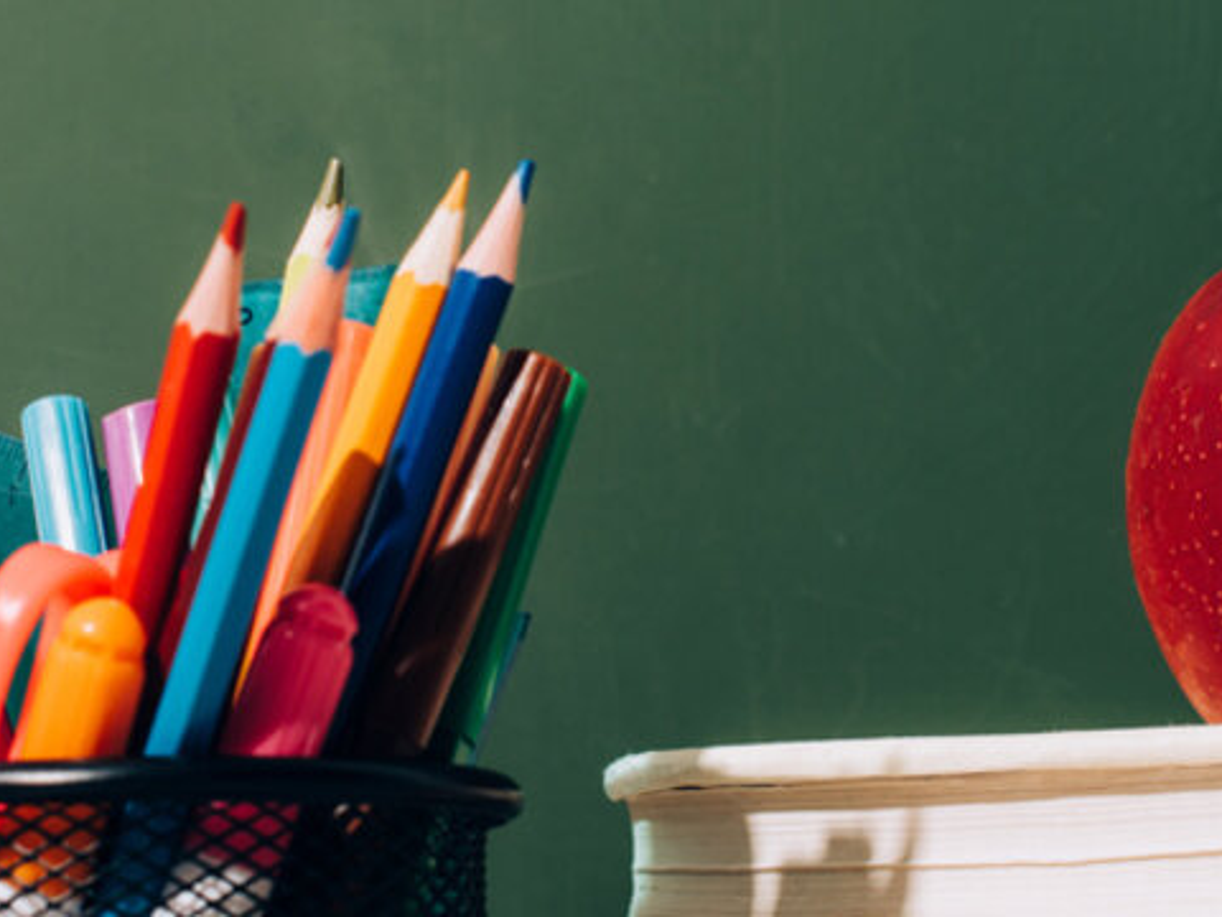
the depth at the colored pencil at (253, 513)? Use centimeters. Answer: 33.2 centimeters
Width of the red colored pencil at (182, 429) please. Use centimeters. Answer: 0.7 centimeters
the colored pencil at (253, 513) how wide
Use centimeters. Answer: 0.6 centimeters
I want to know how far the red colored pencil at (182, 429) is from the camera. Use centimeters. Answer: 33.4 centimeters
